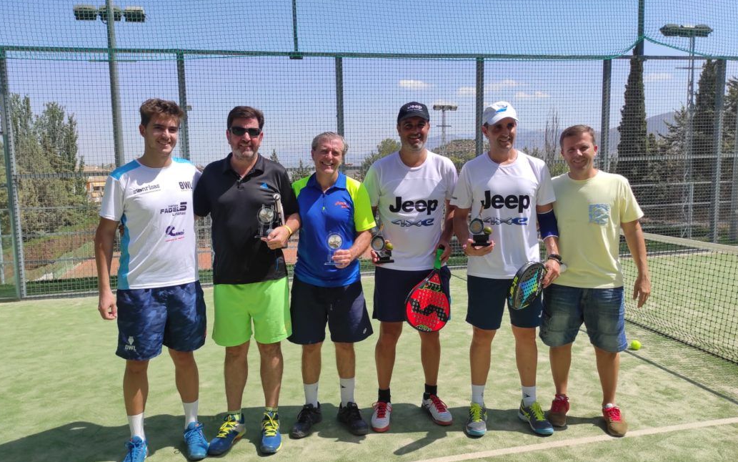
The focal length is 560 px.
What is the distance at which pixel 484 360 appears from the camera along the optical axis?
3.80 metres

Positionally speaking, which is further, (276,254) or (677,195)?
(677,195)

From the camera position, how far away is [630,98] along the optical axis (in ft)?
33.9

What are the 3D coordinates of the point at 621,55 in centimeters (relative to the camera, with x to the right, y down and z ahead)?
(431, -299, 948)

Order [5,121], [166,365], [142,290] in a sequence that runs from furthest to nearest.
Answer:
[5,121] → [166,365] → [142,290]

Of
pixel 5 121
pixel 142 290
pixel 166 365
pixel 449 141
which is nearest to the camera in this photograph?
pixel 142 290

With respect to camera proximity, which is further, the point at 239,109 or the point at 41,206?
the point at 41,206

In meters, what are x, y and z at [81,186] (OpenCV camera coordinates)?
(-4.17, -0.65, 8.03)

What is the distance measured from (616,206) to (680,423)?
1.57m

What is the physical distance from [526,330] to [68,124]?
7050mm

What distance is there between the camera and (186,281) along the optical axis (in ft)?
11.3

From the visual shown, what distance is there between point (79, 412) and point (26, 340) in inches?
96.9

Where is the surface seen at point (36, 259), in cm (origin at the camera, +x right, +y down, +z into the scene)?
(-485, 41, 807)

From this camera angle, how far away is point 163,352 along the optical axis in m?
5.68

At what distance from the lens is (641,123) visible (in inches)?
422

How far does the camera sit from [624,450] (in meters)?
3.46

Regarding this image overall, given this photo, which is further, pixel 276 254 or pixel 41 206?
pixel 41 206

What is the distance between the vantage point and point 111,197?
326 cm

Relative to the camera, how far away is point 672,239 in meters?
5.49

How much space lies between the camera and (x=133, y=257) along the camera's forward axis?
333 cm

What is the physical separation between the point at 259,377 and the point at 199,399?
0.58 metres

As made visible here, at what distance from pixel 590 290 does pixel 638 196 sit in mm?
7568

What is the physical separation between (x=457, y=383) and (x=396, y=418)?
32.7 inches
